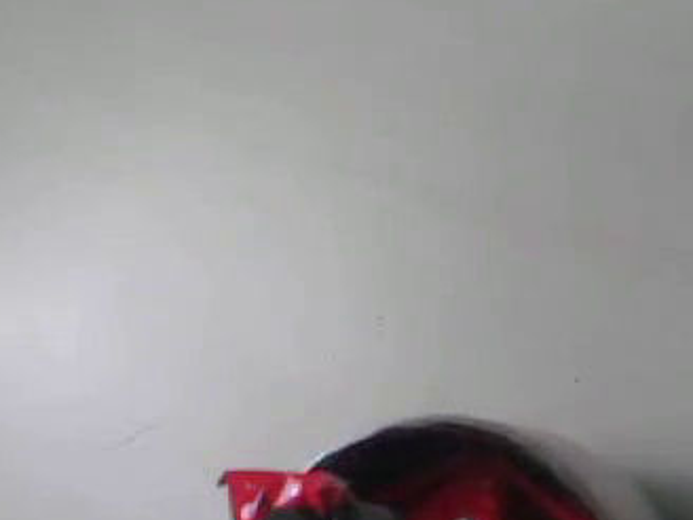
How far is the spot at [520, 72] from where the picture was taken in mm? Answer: 272 mm or so.
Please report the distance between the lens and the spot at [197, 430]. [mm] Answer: Approximately 279 mm.
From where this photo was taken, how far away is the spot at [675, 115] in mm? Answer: 253 mm.
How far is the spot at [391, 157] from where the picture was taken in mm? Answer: 280 mm.
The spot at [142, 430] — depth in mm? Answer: Estimated at 286 mm.
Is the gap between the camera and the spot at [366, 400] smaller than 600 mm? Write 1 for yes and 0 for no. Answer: 1
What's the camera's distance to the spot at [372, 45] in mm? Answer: Around 292 mm.
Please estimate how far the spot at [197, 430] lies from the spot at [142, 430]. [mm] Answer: About 18 mm.
